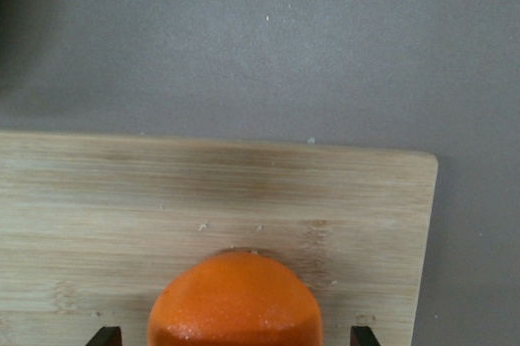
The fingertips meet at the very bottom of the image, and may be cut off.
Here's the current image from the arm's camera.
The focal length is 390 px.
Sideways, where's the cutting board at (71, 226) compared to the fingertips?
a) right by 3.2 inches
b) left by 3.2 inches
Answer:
b
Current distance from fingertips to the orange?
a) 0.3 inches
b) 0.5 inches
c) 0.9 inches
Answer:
c
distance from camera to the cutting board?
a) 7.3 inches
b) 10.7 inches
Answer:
a
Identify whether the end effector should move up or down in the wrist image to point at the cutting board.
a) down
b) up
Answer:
b
